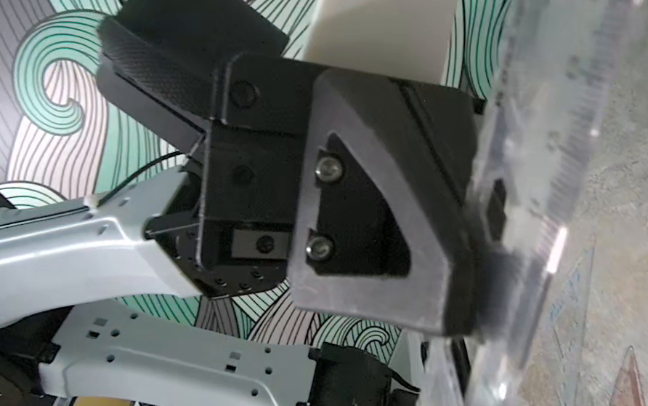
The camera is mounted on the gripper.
the point at (11,49) depth from viewpoint: 69.6 centimetres.
camera proximity the point at (40,386) vs the point at (455,304): The point at (455,304).
the point at (86,236) distance from viewpoint: 31.4 centimetres.
measured depth of the point at (509,246): 7.3 centimetres.
front-most of the point at (51,86), the point at (287,361): The point at (287,361).
the point at (509,246) to the point at (40,386) straight line: 43.4 centimetres.
Euclidean the point at (455,304)–the point at (287,361): 38.8 centimetres.
